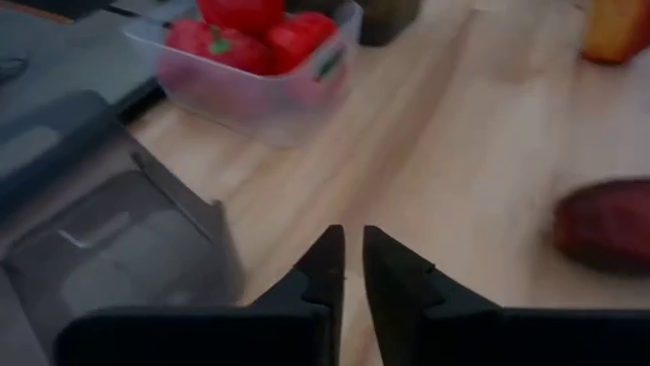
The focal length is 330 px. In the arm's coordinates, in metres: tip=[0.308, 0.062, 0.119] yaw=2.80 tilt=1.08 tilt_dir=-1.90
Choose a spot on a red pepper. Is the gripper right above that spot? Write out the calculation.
Red pepper: at (251, 19)
Spot straight below the gripper: (349, 349)
Offset right in the picture ≈ -0.080 m
Offset up in the picture ≈ 0.250 m
Picture right, in the arm's axes = (cos(yaw), sin(yaw)) = (cos(2.80), sin(2.80)) = (-0.942, 0.335)
Picture up, in the arm's axes = (-sin(yaw), cos(yaw)) = (-0.335, -0.942)
Move = offset right * picture right + offset up * picture up = -0.080 * (-0.942, 0.335) + 0.250 * (-0.335, -0.942) = (-0.008, -0.262) m
New position = tip + move = (0.308, 0.062) + (-0.008, -0.262) = (0.300, -0.200) m
Length of the move = sqrt((-0.008)^2 + (-0.262)^2) = 0.262 m
Lined up (within 0.02 m)? 0.262 >= 0.02, so no
